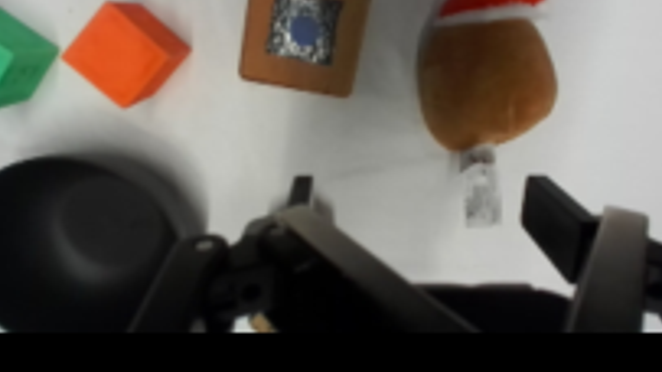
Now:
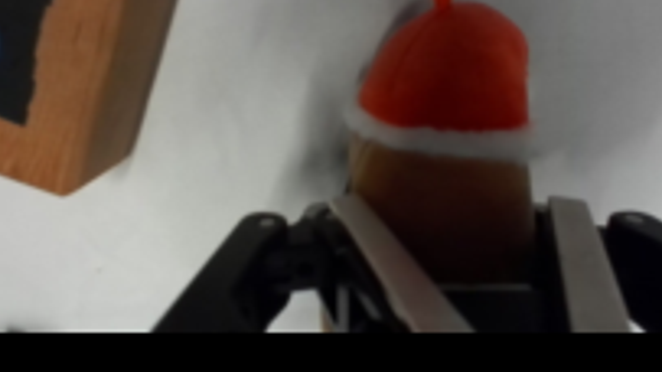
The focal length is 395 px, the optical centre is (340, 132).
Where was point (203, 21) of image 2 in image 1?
[382, 8]
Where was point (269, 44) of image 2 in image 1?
[415, 13]
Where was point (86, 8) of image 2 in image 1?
[356, 8]
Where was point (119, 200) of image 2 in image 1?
[346, 109]
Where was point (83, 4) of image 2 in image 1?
[355, 7]
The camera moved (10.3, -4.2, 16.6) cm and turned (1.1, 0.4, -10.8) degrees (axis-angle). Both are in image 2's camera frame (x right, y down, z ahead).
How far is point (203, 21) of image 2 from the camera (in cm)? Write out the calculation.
Match in image 1: (382, 8)
Lens distortion: small
Without the rotation = (382, 8) rotated by (-1.1, -0.4, 10.8) degrees = (401, 26)
Shift in x = 401 - 203 = 198 px
Pixels from centre = 401 - 340 = 61 px
Depth = (focal length * move right - pixels from centre * move ahead) / shift = (395 * 10.3 - 61 * 16.6) / 198 = (4068.5 - 1012.6) / 198 = 3055.9 / 198 = 15.4 cm
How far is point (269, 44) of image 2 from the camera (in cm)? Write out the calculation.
Match in image 1: (415, 13)
Lens distortion: small
Without the rotation = (415, 13) rotated by (-1.1, -0.4, 10.8) degrees = (432, 37)
Shift in x = 432 - 269 = 163 px
Pixels from centre = 432 - 340 = 92 px
Depth = (focal length * move right - pixels from centre * move ahead) / shift = (395 * 10.3 - 92 * 16.6) / 163 = (4068.5 - 1527.2) / 163 = 2541.3 / 163 = 15.6 cm
